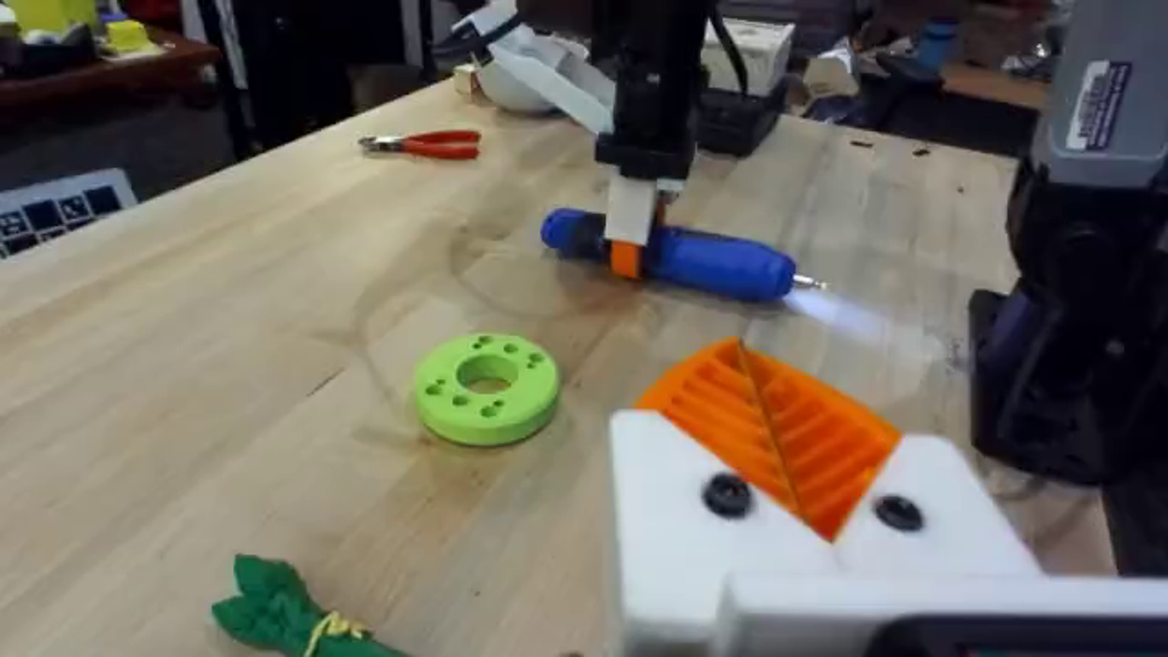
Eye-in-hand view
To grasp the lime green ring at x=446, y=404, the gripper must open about eight centimetres.
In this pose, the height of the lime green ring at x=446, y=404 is two centimetres.
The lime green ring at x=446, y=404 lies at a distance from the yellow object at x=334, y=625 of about fourteen centimetres.
